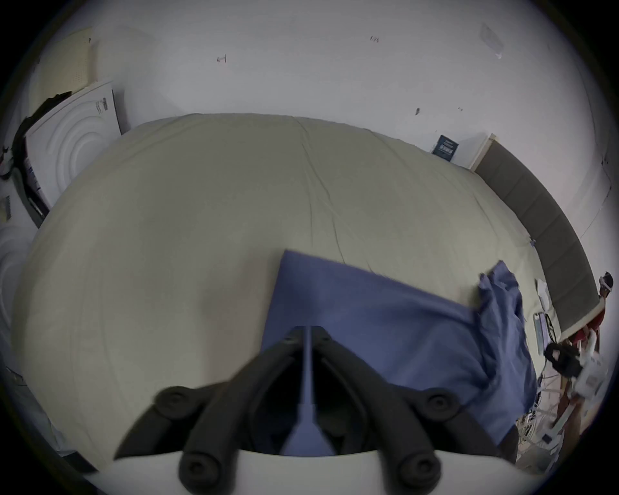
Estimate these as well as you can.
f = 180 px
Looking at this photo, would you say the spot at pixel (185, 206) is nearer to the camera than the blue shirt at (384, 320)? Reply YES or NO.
NO.
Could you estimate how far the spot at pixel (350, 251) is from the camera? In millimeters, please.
Looks like 241 mm.
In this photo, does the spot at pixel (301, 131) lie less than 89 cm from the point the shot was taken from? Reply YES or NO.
YES.
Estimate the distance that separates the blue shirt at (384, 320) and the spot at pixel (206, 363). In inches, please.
Just about 7.4 in.
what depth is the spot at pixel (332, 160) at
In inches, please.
Somewhere near 15.7 in.
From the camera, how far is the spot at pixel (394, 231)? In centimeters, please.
Estimated at 28.4 cm.
